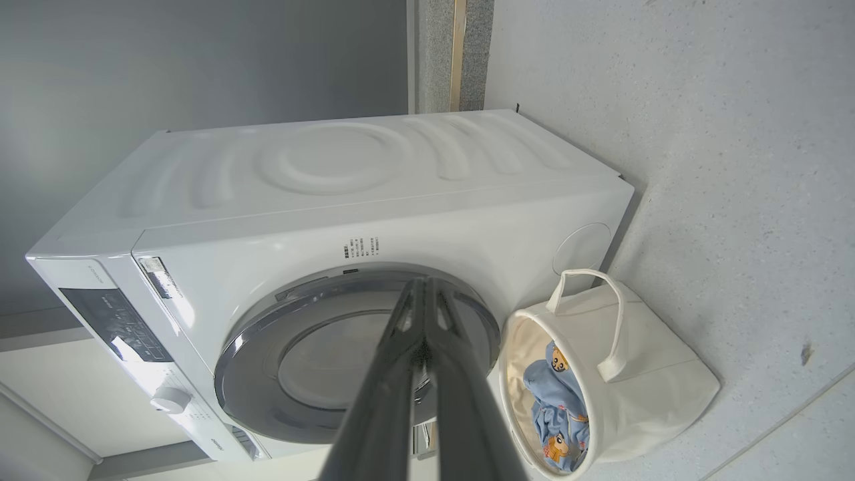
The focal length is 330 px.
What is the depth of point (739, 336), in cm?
43.0
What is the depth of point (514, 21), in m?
0.88
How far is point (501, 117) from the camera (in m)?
0.82
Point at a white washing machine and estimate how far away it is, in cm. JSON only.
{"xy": [230, 261], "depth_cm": 42.6}
